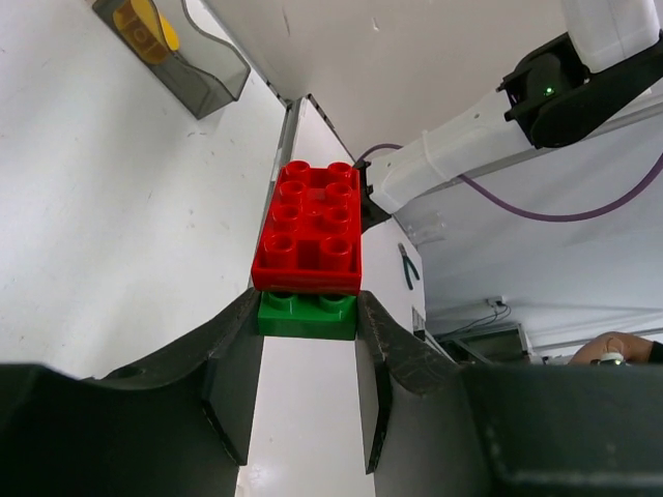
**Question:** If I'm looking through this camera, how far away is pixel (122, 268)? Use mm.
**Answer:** The distance between the camera and pixel (122, 268) comes out to 363mm.

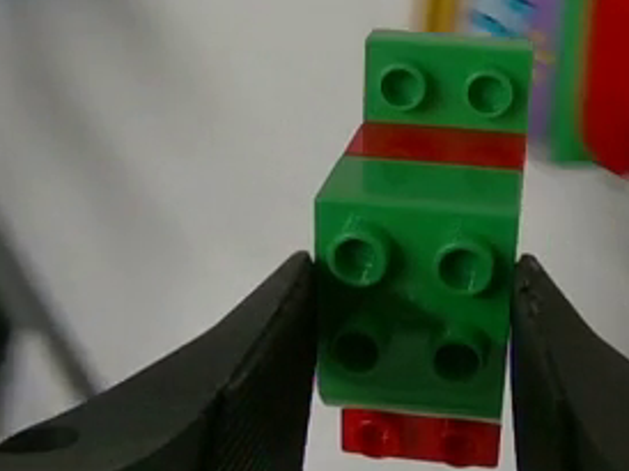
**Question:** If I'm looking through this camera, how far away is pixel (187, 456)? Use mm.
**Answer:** The distance between the camera and pixel (187, 456) comes out to 78mm.

